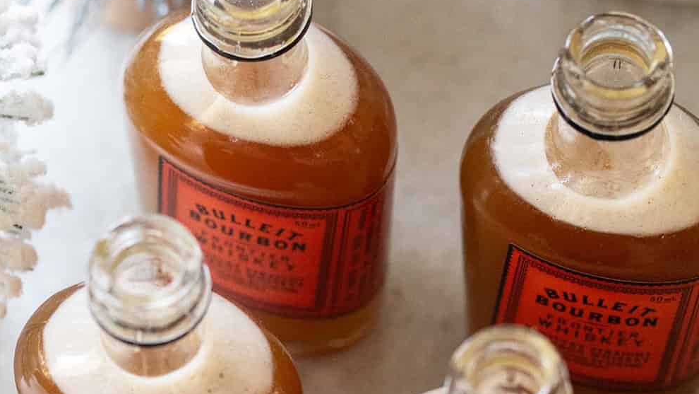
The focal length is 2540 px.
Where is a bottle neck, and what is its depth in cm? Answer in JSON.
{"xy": [610, 105], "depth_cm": 42.7}
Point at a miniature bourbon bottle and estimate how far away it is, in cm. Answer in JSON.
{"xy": [270, 144], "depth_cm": 45.5}
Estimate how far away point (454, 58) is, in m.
0.546
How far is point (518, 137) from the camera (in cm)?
45.5
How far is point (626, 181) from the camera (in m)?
0.444
